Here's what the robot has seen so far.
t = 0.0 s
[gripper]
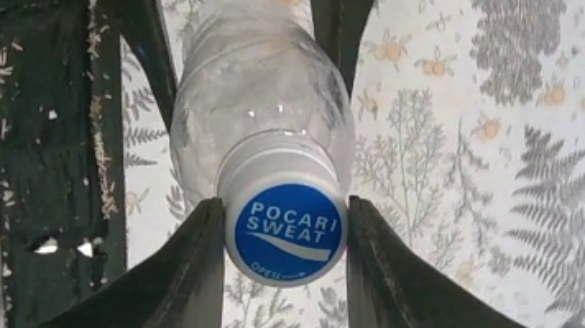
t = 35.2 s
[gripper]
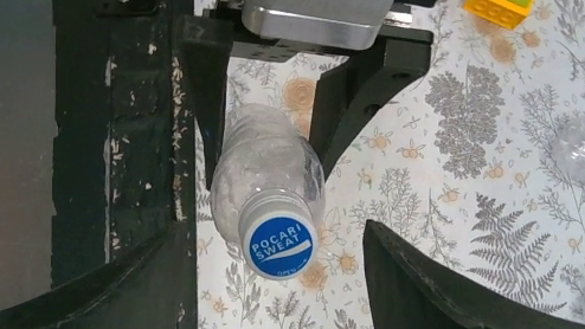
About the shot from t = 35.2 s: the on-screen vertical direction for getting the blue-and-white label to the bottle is up
